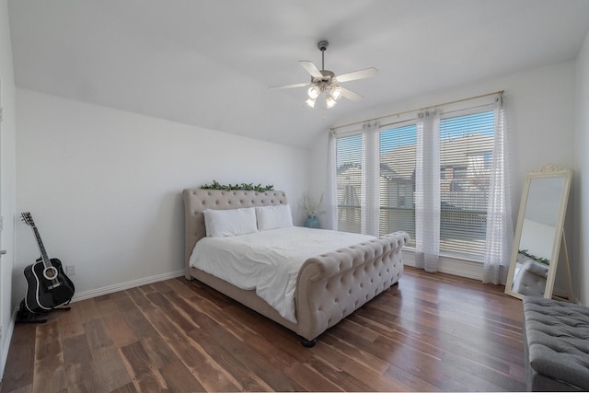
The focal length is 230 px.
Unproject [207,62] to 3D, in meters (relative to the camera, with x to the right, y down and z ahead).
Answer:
(-1.04, -1.61, 2.79)

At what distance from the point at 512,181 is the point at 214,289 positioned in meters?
4.21

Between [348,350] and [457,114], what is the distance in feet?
11.8

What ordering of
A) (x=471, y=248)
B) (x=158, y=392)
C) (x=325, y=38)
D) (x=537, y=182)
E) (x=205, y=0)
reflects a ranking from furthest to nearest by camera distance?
(x=471, y=248) > (x=537, y=182) > (x=325, y=38) > (x=205, y=0) > (x=158, y=392)

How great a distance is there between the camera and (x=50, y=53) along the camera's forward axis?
2244 mm

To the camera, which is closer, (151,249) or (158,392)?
(158,392)

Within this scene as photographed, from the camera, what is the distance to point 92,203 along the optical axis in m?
2.78

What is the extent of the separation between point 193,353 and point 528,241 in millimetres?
3903

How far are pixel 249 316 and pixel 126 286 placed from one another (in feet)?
5.97

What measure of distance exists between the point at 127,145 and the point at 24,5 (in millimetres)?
1449

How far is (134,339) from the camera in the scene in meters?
2.00

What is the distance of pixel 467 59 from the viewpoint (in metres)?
2.83

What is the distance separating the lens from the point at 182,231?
354cm

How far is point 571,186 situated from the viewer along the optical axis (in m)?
2.69

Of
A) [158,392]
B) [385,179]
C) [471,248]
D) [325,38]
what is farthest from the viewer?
[385,179]

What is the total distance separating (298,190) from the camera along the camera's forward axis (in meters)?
5.36

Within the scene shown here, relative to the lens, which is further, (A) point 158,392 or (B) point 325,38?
(B) point 325,38

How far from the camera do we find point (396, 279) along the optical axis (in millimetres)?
2984

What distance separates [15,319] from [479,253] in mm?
5491

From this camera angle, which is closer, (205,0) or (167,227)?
(205,0)

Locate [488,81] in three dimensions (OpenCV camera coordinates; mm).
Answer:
(2730, -1621, 3277)

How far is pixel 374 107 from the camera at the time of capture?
14.3ft

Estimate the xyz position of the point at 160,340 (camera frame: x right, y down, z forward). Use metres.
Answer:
(-1.15, 1.23, 1.99)
